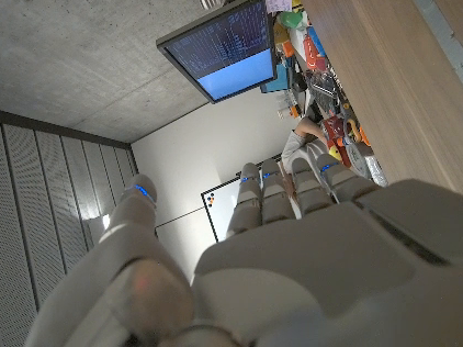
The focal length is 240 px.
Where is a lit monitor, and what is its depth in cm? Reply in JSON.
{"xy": [218, 45], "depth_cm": 87.8}
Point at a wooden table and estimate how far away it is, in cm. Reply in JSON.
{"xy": [416, 57], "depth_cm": 25.5}
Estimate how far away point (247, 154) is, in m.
2.27
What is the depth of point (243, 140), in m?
2.30
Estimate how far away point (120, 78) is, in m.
1.64
